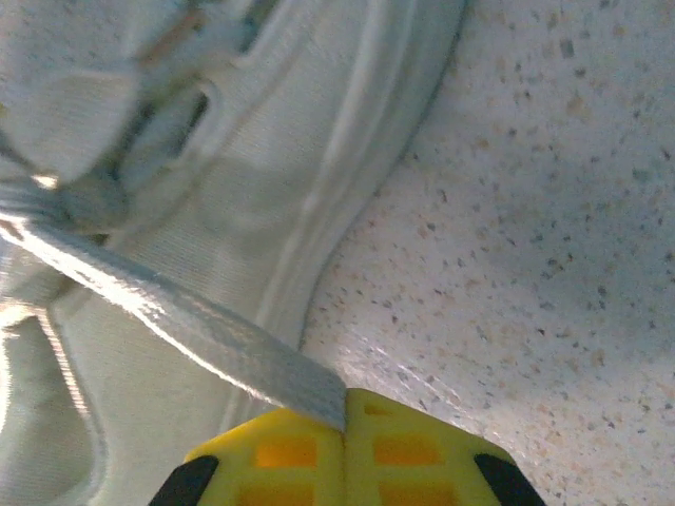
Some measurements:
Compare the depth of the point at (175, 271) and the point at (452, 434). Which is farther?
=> the point at (175, 271)
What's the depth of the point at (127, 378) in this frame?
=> 10.8 cm
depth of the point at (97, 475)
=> 11.3 cm
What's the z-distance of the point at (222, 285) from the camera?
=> 11.1 cm
